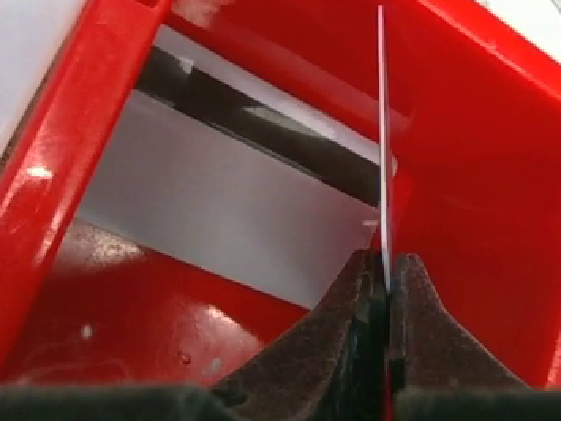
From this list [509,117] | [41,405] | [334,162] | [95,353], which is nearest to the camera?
[41,405]

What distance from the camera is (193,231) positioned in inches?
7.39

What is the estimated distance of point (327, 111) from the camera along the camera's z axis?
201 millimetres

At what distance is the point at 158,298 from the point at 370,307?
0.290 ft

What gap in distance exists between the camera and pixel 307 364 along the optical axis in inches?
3.43

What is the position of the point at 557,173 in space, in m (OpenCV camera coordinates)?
(0.067, -0.009, 0.157)

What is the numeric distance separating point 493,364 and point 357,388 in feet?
0.057

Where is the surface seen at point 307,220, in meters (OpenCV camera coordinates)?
(0.008, 0.003, 0.201)

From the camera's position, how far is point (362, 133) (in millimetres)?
208

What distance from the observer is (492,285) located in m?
0.164

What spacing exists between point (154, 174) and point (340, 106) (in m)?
0.054

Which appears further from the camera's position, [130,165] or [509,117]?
[130,165]

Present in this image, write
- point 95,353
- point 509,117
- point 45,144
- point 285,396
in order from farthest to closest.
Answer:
point 95,353 > point 509,117 > point 45,144 > point 285,396

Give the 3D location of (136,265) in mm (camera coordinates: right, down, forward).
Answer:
(-35, 13, 182)

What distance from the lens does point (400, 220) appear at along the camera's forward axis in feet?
0.687

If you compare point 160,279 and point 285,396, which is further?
point 160,279

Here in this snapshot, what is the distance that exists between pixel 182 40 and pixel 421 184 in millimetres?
79

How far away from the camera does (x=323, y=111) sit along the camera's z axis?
0.667 feet

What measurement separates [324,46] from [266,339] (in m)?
0.083

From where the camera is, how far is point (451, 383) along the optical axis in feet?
0.255

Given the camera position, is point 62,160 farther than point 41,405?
Yes

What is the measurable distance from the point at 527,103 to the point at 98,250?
0.354 ft

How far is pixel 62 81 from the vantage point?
0.326 feet
